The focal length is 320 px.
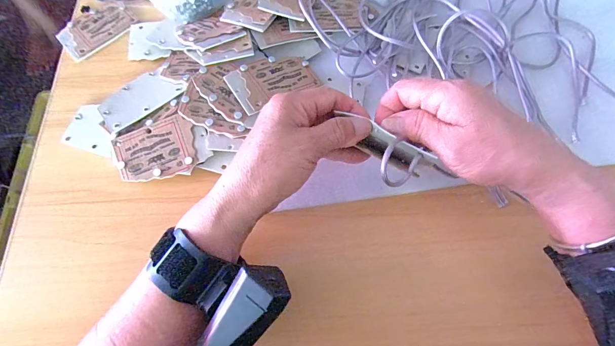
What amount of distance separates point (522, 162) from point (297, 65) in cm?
21.8

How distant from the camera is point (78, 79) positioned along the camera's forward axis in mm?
356

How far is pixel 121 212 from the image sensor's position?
304mm

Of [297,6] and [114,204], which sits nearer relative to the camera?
[114,204]

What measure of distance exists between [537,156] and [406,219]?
0.120 metres

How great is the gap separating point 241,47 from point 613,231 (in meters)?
0.325

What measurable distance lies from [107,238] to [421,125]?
28.4 centimetres

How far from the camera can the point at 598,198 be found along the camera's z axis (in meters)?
0.200

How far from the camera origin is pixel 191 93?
0.310m

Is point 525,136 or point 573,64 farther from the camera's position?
point 573,64

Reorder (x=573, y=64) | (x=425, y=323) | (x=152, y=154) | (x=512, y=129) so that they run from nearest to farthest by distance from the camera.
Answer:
(x=512, y=129), (x=425, y=323), (x=152, y=154), (x=573, y=64)

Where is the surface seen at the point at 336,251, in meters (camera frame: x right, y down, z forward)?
(0.026, 0.070, 0.289)

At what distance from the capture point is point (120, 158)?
0.300m

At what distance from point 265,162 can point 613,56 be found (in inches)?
15.40

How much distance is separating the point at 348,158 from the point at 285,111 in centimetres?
8.0

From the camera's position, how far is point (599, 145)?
0.985 ft

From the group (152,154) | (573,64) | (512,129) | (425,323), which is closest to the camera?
(512,129)

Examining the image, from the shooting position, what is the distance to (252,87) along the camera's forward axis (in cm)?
30.5

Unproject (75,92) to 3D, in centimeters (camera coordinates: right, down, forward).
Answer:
(-24.8, -8.6, 34.7)

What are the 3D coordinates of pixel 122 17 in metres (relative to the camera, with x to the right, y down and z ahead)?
(-0.220, -0.185, 0.386)

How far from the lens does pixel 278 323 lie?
0.271m

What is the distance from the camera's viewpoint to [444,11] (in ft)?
1.169

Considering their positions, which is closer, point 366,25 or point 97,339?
point 97,339
